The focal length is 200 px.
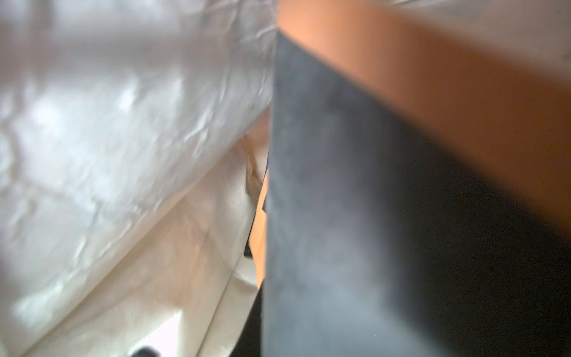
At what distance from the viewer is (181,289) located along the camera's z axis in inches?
6.72

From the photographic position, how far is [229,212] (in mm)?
243

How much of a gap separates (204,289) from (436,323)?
190 millimetres

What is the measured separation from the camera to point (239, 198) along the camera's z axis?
262 mm

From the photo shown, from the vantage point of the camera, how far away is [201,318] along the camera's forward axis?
184 mm

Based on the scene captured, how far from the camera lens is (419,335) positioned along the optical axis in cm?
6.2

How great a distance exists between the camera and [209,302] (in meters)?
0.20

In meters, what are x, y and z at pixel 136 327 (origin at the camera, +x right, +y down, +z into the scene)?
(-0.099, 0.097, 0.136)

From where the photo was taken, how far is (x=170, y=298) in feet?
0.53

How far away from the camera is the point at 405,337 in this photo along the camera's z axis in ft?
0.20

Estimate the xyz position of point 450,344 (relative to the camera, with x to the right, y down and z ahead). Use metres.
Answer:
(0.048, 0.045, 0.057)

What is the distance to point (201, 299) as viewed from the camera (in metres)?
0.19

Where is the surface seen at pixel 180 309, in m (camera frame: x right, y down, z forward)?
(-0.038, 0.047, 0.074)
